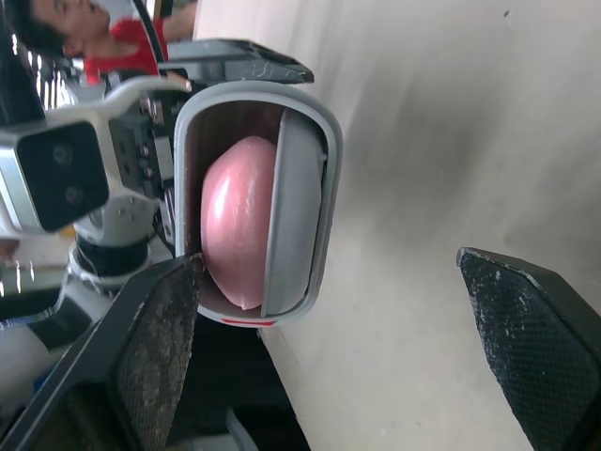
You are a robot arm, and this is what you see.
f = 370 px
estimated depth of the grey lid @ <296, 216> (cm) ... 8.9
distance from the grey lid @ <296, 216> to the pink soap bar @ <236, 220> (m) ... 0.015
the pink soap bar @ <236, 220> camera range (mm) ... 89
